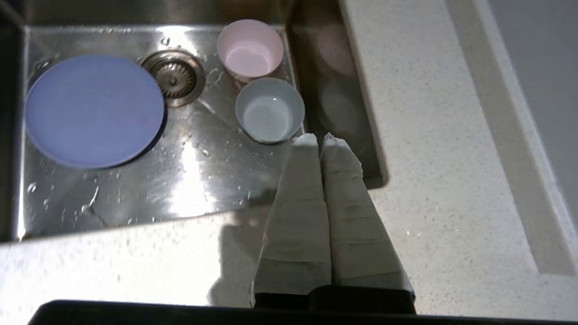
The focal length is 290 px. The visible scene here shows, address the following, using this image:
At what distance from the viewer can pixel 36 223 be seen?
0.442 metres

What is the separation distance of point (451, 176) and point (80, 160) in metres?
0.547

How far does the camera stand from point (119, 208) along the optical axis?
467mm

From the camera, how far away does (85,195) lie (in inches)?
18.35

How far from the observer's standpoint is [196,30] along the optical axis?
22.83 inches

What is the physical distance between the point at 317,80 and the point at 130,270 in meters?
0.393

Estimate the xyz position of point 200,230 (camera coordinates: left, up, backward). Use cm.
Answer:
(8.7, -6.5, -27.9)

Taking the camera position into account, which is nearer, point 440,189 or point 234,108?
point 440,189

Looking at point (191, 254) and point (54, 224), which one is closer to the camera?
point (191, 254)

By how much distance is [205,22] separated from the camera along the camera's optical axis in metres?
0.571

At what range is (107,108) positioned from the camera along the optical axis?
0.500m

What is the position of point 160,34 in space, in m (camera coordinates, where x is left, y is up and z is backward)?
(0.256, 0.253, -0.569)

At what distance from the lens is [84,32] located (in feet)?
1.768

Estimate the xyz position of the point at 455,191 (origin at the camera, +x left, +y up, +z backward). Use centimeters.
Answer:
(-19.5, -3.3, -34.3)

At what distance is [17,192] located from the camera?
0.448 meters

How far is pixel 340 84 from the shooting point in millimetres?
431

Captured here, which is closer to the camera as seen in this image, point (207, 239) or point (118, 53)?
point (207, 239)

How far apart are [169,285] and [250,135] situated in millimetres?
312

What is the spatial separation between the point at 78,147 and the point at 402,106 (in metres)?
0.501

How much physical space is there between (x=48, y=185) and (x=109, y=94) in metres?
0.177

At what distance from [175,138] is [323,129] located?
265 mm
